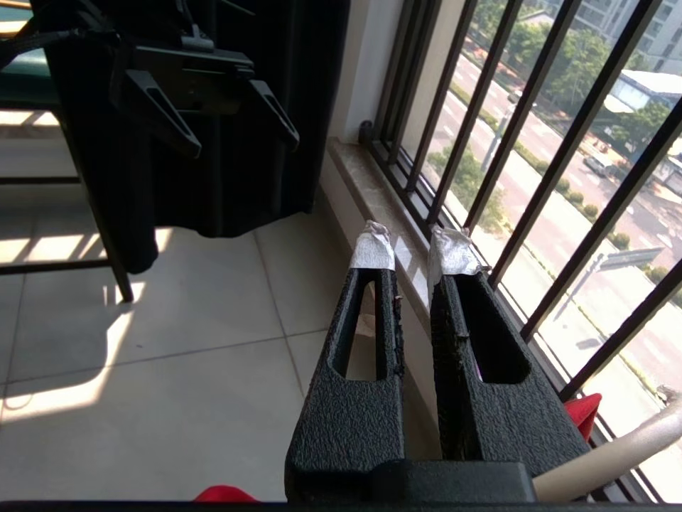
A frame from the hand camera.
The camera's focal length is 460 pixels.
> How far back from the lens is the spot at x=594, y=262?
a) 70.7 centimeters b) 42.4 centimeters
a
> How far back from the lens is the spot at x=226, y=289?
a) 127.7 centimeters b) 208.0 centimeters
a
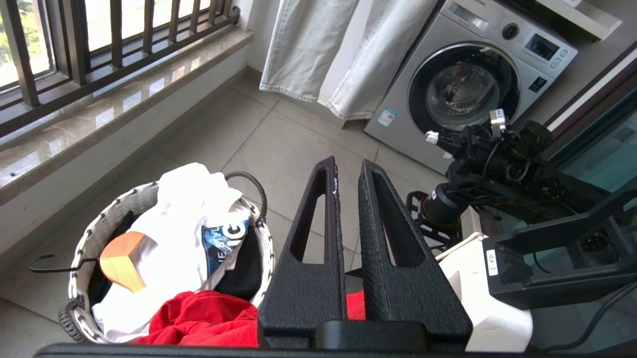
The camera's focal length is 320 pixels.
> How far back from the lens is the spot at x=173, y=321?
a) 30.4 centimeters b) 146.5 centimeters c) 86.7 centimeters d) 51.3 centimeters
d
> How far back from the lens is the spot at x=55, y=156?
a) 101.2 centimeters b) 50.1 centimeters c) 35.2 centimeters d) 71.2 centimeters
d
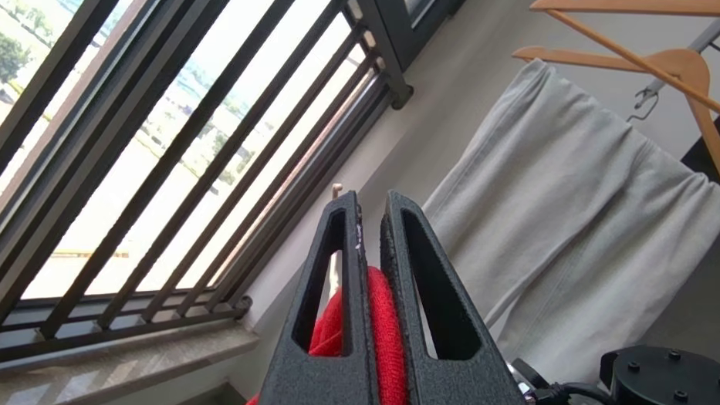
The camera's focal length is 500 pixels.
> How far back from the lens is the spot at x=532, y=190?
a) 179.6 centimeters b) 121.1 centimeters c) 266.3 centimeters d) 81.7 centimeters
d
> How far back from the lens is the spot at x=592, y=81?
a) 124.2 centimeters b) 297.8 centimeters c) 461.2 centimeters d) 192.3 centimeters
a
